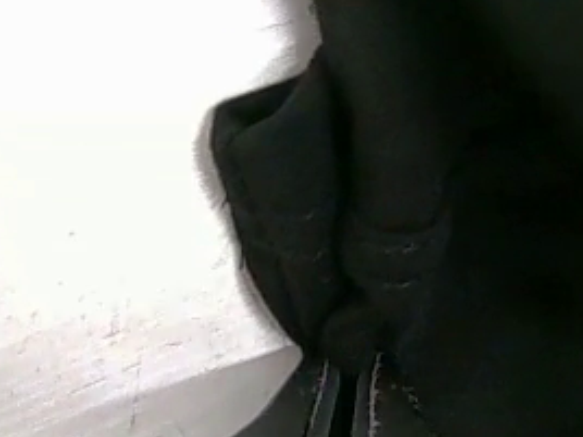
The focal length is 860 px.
[INFO] depth of the point at x=222, y=42: 5.1 inches
[INFO] the point at x=196, y=18 distance to camera: 5.0 inches
[INFO] the point at x=196, y=18 → the point at x=557, y=298 length: 3.3 inches
[INFO] camera depth of the point at x=449, y=131: 5.5 inches
